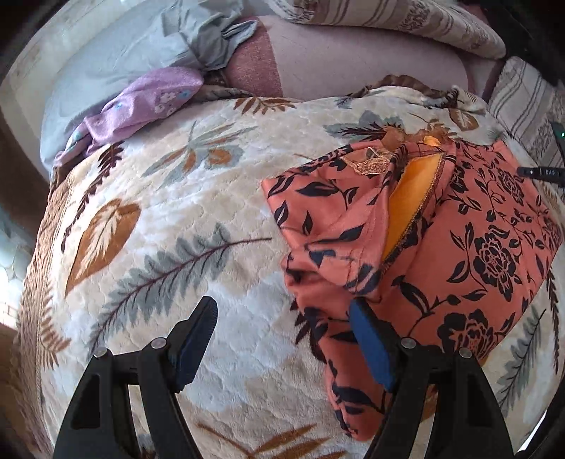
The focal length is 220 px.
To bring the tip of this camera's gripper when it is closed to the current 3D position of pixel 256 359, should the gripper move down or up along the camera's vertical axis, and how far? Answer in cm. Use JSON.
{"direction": "down", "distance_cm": 5.0}

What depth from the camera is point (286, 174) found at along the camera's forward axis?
20.8cm

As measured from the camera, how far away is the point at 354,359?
0.106m

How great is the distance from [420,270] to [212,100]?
416 mm

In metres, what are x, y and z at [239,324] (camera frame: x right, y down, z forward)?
(-0.032, 0.063, 0.156)

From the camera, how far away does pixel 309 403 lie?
0.121 m

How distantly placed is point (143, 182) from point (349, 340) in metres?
0.307

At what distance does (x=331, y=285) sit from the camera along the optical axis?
14.3 cm

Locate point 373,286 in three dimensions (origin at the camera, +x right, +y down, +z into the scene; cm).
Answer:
(5.5, 2.6, 12.0)

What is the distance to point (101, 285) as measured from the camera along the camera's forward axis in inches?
6.99

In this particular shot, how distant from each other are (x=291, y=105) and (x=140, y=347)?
1.346ft

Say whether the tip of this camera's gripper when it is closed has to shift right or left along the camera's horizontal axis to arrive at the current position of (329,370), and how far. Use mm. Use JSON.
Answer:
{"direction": "right", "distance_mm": 32}

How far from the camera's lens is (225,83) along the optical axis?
34.5 centimetres

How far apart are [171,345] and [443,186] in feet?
0.812

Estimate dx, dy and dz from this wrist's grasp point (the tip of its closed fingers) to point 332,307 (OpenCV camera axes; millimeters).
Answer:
(34, 8, 5)

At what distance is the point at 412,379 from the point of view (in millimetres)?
51

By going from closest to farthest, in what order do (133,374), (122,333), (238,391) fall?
(133,374) < (238,391) < (122,333)

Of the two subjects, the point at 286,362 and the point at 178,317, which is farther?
the point at 178,317

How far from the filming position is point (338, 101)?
1.126 ft

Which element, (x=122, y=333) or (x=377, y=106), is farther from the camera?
(x=377, y=106)

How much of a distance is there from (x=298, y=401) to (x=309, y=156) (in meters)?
0.254

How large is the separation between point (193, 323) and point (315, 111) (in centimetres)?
36.3

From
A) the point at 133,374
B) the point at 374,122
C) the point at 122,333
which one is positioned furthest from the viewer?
the point at 374,122

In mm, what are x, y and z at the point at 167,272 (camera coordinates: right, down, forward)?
(-107, 28, 181)

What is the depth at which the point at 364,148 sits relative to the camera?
0.231 metres

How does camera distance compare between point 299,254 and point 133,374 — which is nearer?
point 133,374

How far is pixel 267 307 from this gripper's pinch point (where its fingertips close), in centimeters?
3.6
